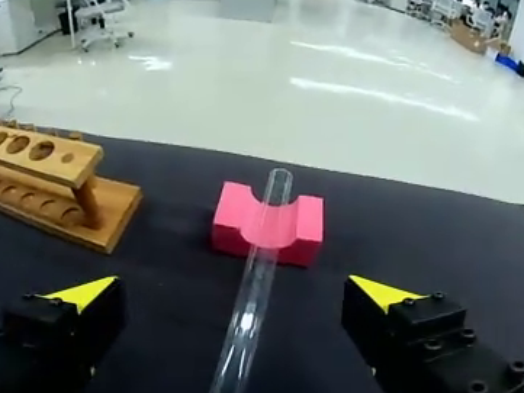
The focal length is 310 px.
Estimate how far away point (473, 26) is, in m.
4.129
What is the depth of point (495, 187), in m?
1.574
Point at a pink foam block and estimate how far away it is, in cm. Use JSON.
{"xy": [292, 231], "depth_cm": 21.8}
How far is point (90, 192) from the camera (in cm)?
20.5
